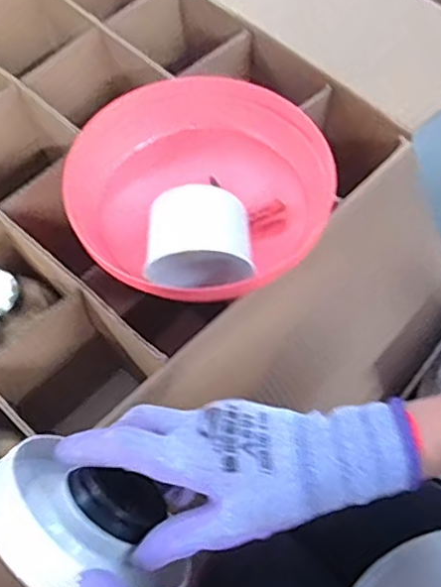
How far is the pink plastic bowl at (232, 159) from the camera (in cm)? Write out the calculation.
Edge pixels: (61, 188), (337, 188)
Actual size ≈ 24.8 cm
Size in the image = 337 − 61 = 276 px
Focal length ≈ 610 px
Distance from the camera = focal length × actual size ÷ size in the image = 610 × 24.8 ÷ 276 = 54.8 cm
